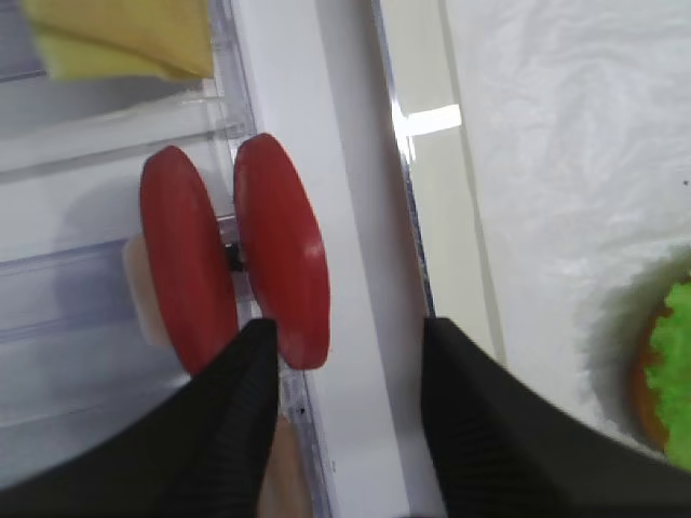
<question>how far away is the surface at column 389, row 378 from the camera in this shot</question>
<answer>240 millimetres</answer>
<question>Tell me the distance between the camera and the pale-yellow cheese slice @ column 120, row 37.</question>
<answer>163 millimetres</answer>
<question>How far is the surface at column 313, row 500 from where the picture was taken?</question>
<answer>233 millimetres</answer>
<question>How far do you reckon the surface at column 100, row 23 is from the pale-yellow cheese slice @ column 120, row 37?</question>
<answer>7 millimetres</answer>
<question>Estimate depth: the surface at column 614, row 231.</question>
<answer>239 millimetres</answer>
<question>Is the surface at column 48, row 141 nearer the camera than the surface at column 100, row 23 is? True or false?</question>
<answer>false</answer>
